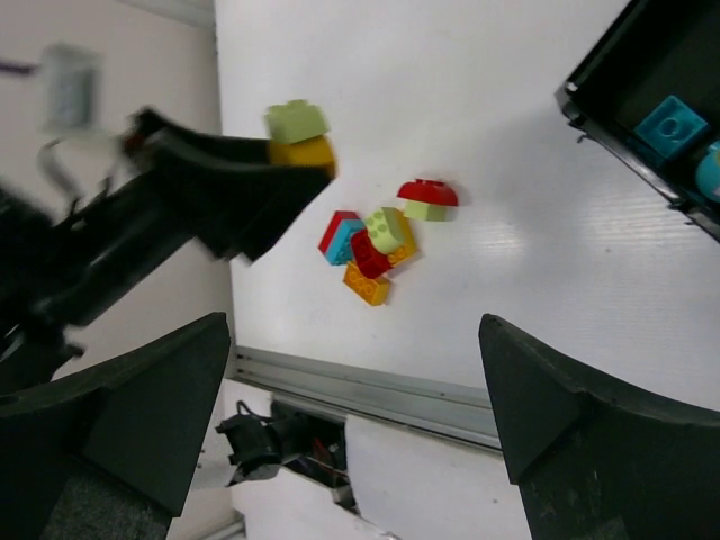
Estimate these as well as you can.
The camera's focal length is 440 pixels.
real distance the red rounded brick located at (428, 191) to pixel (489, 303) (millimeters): 132
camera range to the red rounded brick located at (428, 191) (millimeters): 466
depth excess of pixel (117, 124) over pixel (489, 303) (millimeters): 371
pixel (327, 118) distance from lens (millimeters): 631
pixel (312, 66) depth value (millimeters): 654
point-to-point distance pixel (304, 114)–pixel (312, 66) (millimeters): 382
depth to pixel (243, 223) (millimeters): 293
